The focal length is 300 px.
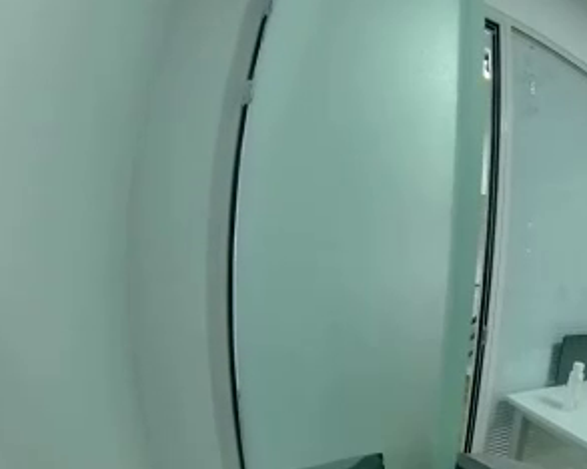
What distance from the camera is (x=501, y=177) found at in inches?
37.13

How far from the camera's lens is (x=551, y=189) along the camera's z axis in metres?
0.95

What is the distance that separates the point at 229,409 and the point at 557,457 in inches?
57.76

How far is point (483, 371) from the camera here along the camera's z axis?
2.873 feet

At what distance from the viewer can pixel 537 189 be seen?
0.95 m

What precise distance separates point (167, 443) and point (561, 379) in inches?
61.25

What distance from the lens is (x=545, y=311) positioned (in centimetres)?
90.6

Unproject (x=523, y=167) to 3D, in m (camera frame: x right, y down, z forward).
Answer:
(0.845, -0.314, 0.959)

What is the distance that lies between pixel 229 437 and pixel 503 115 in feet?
4.82

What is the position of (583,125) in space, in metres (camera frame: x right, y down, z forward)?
(1.251, -0.617, 0.990)

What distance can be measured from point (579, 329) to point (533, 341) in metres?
0.32

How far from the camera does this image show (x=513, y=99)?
3.226ft

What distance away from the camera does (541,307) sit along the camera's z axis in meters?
0.91

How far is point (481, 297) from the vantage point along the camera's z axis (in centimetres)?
93.4

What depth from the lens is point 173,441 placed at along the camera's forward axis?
0.82 meters

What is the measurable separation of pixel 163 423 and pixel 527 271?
1.37 metres

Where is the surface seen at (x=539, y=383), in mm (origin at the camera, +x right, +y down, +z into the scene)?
(1009, 609, 873)
